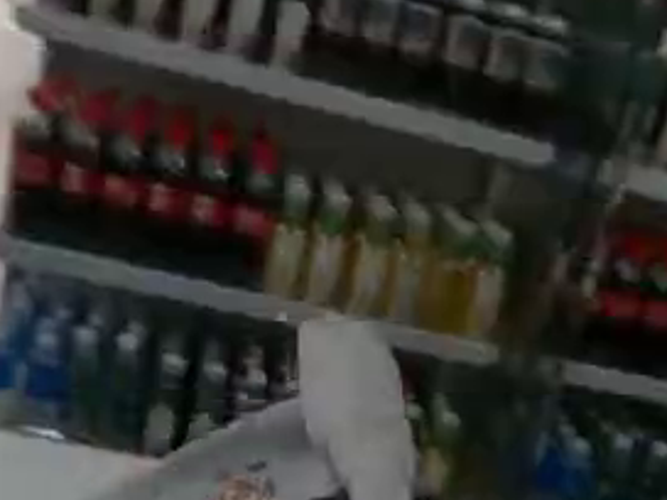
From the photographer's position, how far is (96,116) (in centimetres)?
135.4

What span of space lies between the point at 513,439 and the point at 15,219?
0.91 meters

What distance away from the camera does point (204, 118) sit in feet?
5.30

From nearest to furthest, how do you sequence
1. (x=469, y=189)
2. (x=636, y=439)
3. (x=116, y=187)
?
1. (x=116, y=187)
2. (x=636, y=439)
3. (x=469, y=189)

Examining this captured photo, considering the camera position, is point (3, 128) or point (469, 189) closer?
point (3, 128)

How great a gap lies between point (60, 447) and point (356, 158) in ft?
3.89

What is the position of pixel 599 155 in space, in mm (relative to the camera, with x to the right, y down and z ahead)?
(414, -145, 1278)

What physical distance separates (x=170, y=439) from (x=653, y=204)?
3.631 feet

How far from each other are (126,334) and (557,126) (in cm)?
82.4

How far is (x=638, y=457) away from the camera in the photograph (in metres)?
1.51

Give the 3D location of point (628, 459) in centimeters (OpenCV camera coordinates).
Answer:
(55.0, 39.2, 148.3)

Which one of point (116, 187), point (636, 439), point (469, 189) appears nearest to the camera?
point (116, 187)

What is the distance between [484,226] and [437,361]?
31.0 cm

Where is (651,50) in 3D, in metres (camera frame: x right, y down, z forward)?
(0.481, -0.301, 1.254)

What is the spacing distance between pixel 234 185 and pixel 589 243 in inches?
22.84

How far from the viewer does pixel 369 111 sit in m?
1.34

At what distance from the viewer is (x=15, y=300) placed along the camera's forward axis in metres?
1.49

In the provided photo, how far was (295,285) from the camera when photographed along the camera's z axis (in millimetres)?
1377

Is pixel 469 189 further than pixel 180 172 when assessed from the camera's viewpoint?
Yes

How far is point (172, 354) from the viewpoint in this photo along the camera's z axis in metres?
1.41

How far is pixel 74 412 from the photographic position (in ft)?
4.44

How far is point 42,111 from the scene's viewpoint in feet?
4.33
